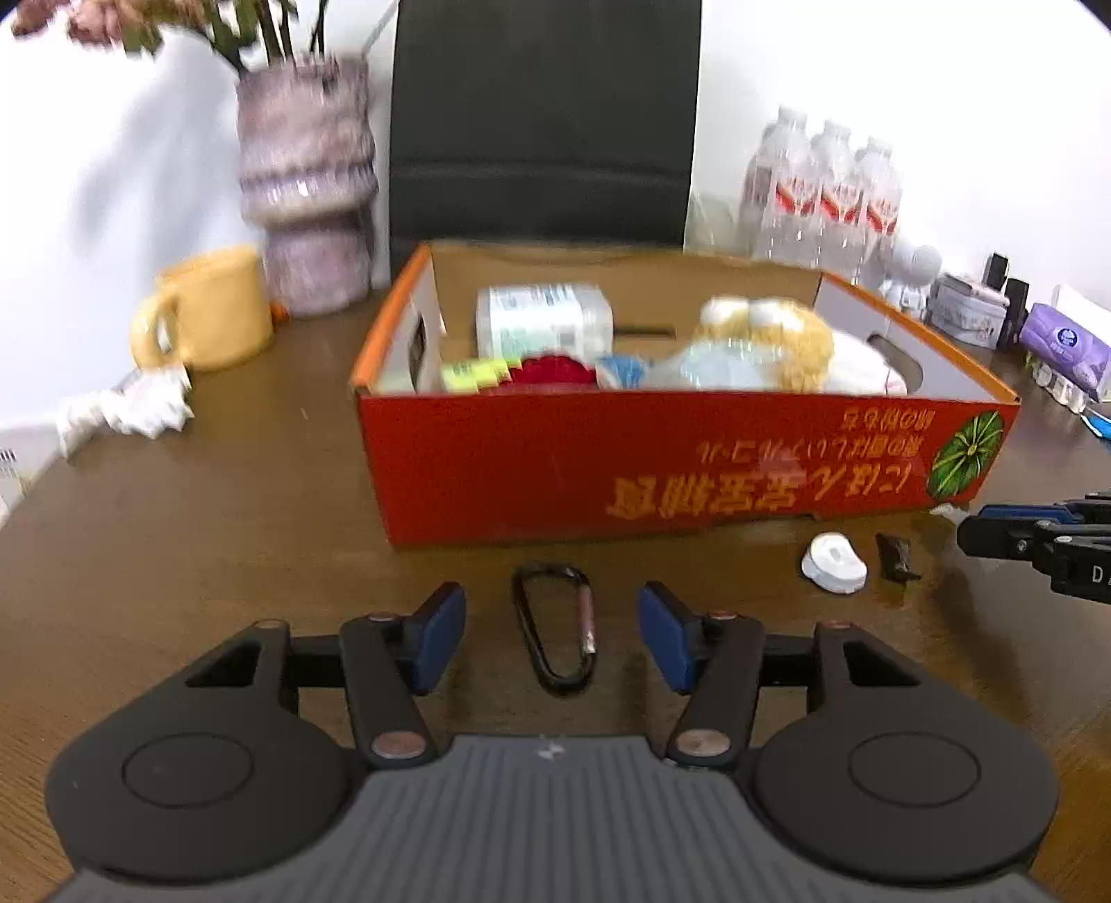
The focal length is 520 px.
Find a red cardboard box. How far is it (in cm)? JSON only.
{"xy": [596, 462], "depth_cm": 18.1}
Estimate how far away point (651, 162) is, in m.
0.37
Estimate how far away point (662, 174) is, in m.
0.38
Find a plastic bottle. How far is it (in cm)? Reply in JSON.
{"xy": [839, 236], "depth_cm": 47.7}
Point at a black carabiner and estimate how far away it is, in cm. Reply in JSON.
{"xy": [561, 685], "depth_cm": 15.5}
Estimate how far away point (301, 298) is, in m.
0.42
